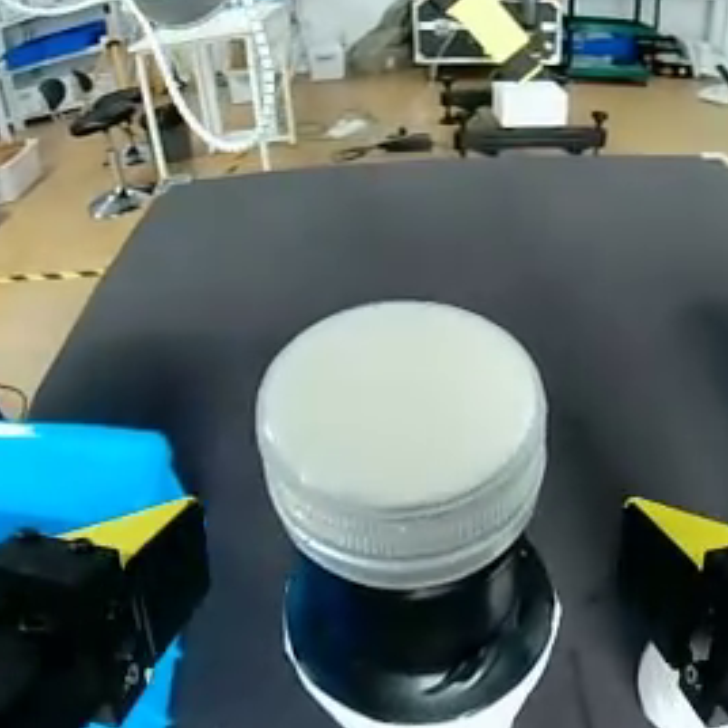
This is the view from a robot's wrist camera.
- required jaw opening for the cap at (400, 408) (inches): 1.4
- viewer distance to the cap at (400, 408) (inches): 2.8
